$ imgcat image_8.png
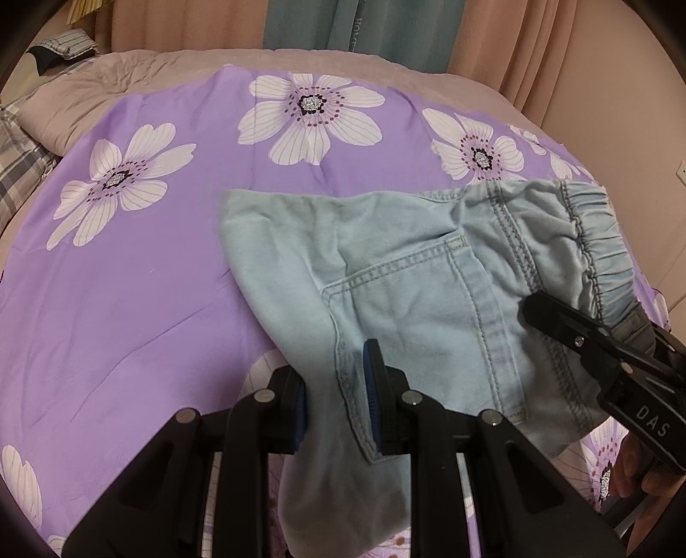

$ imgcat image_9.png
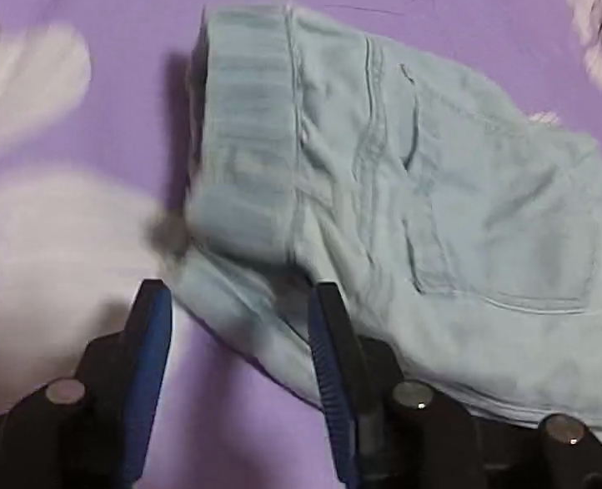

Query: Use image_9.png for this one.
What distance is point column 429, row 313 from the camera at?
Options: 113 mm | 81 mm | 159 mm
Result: 159 mm
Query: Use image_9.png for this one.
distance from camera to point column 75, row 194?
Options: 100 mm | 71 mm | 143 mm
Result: 143 mm
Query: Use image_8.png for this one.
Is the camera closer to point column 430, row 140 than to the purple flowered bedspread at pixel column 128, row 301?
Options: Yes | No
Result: No
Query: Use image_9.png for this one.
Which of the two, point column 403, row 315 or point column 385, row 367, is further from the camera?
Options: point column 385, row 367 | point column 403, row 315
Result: point column 403, row 315
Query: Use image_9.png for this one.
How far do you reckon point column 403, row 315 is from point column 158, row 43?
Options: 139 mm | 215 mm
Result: 139 mm
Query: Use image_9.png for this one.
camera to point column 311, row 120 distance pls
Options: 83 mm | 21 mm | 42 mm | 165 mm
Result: 165 mm
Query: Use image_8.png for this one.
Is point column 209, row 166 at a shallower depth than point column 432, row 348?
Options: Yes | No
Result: No
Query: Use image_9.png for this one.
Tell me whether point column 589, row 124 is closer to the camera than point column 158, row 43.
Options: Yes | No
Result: No
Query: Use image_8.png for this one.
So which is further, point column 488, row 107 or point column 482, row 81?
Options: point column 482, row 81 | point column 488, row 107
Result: point column 482, row 81
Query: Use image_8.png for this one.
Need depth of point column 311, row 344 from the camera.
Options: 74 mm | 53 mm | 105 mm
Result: 105 mm
